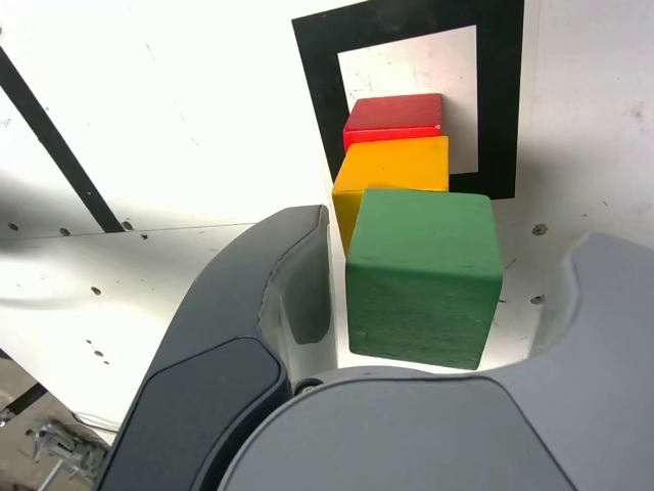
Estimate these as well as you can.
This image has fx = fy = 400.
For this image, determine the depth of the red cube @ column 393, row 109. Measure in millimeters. 179 millimeters
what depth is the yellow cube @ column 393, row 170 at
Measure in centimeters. 14.6 centimeters
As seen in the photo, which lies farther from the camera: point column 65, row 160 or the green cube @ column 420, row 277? point column 65, row 160
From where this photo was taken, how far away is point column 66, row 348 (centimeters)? 44.6 centimeters
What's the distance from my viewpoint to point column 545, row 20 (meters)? 0.162 meters
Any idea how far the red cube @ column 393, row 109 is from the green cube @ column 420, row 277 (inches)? 4.2 inches
